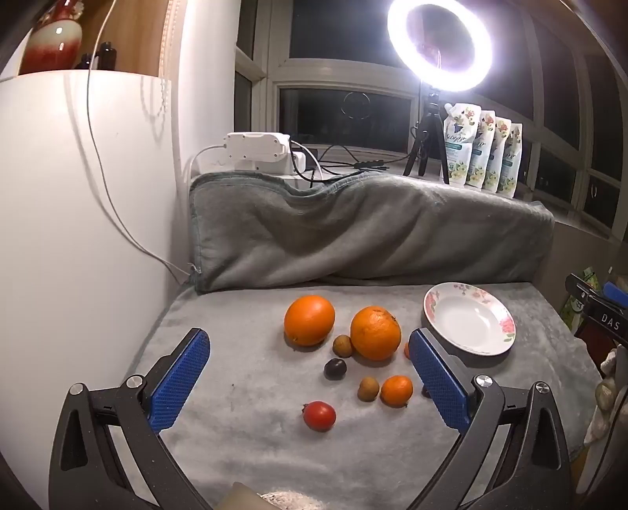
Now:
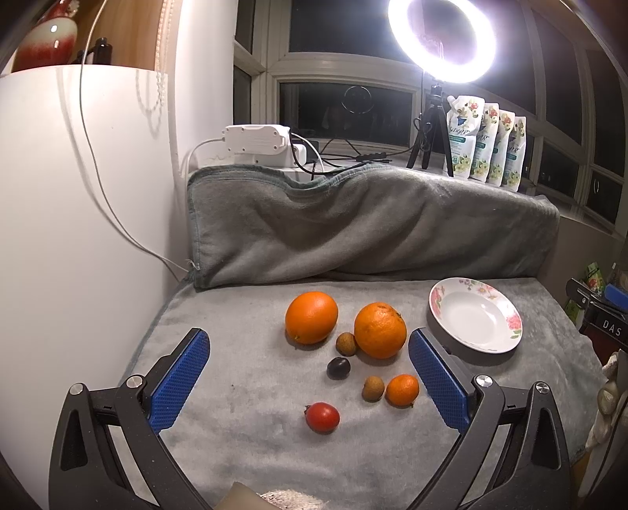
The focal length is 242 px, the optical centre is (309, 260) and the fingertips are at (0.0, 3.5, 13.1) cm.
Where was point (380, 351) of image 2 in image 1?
[376, 353]
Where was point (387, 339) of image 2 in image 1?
[382, 342]
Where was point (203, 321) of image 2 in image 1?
[203, 323]
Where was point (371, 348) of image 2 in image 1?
[367, 350]
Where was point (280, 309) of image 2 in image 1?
[278, 312]
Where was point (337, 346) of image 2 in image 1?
[334, 348]
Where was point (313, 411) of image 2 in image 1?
[310, 410]
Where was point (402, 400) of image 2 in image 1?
[396, 400]
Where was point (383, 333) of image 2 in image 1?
[378, 336]
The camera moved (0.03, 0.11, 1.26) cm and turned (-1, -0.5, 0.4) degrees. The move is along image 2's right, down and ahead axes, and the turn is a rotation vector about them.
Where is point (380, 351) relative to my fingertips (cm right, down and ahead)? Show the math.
Same point in image 1: (376, 353)
Lens distortion: small
Corrected for the turn = (376, 353) rotated by (1, 0.5, -0.4) degrees = (378, 348)
Disparity in y = 348 - 351 = -3 px, too small to triangulate
Estimated depth ≈ 26.1 cm
Right of the camera ≈ 8.4 cm
Down from the camera ≈ 10.7 cm
Offset = (right, down, depth) - fingertips = (8.4, 10.7, 26.1) - (0.0, 3.5, 13.1) = (8.4, 7.2, 13.0) cm
Is that point where the fingertips would close? no
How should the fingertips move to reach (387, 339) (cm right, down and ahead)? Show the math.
Same point in image 1: (382, 342)
Lens distortion: small
Corrected for the turn = (382, 342) rotated by (1, 0.5, -0.4) degrees = (384, 337)
Disparity in x = 384 - 387 = -3 px, too small to triangulate
Estimated depth ≈ 25.7 cm
Right of the camera ≈ 9.0 cm
Down from the camera ≈ 9.1 cm
Offset = (right, down, depth) - fingertips = (9.0, 9.1, 25.7) - (0.0, 3.5, 13.1) = (9.0, 5.6, 12.6) cm
Is that point where the fingertips would close? no
